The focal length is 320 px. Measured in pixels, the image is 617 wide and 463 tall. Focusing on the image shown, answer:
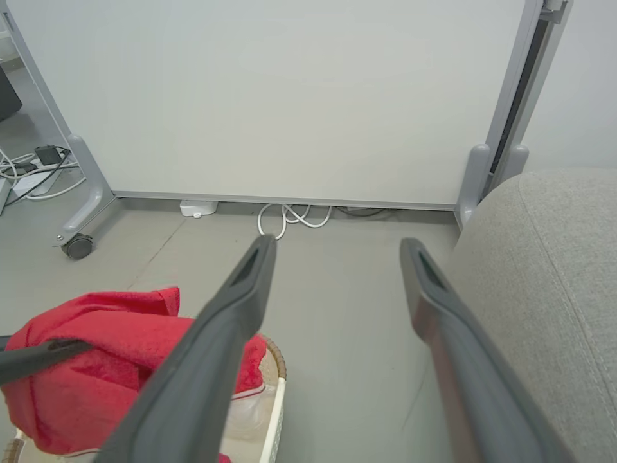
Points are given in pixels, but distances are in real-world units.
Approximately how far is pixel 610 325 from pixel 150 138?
875mm

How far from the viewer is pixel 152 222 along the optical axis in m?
0.918

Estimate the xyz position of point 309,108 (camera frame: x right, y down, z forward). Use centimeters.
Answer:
(0.2, -25.6, 65.5)

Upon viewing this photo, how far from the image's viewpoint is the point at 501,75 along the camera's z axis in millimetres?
540

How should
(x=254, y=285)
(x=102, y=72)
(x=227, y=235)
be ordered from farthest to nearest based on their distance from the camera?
1. (x=227, y=235)
2. (x=102, y=72)
3. (x=254, y=285)

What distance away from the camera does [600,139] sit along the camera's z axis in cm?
57.1

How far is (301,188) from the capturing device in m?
0.795

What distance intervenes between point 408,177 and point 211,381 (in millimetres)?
720

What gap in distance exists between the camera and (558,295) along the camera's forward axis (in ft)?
0.787

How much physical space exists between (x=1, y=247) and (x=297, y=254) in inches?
31.97

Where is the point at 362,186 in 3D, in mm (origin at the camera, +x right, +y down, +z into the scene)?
(131, -111, 757)

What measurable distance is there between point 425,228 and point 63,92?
915 millimetres

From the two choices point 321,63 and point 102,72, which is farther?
point 102,72

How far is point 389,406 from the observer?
1.638 feet

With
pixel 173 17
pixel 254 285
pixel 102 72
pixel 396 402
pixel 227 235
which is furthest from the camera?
pixel 227 235

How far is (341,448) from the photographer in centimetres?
46.4

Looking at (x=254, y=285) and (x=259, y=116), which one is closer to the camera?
(x=254, y=285)

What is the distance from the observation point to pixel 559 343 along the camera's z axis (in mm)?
219

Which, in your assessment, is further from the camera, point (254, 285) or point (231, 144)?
point (231, 144)

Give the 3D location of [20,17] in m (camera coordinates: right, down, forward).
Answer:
(-0.576, -0.427, 0.636)

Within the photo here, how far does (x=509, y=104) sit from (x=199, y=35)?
612 mm

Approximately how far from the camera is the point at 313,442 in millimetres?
475

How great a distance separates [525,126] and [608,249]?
0.455 metres
